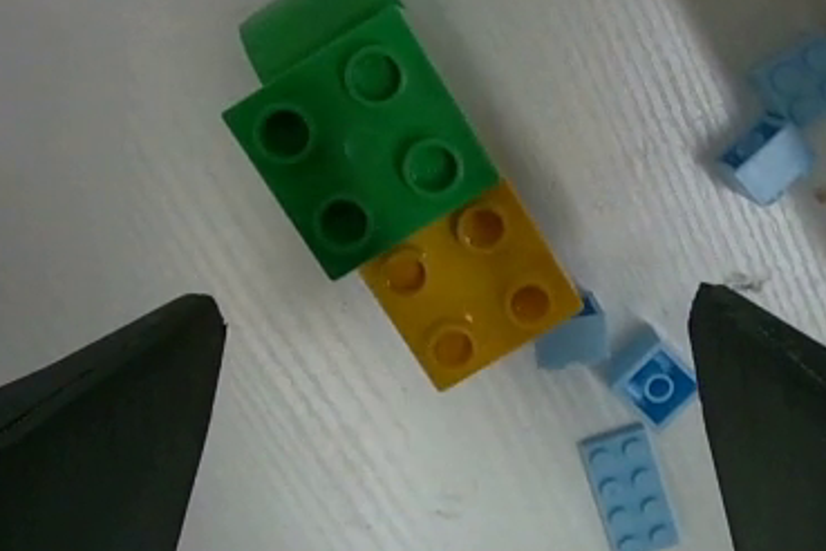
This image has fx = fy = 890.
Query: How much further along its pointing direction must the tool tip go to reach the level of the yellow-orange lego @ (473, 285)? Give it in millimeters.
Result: roughly 7 millimeters
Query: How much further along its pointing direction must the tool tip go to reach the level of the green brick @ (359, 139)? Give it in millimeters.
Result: roughly 10 millimeters
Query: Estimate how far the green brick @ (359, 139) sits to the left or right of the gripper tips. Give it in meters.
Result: 0.014 meters to the left
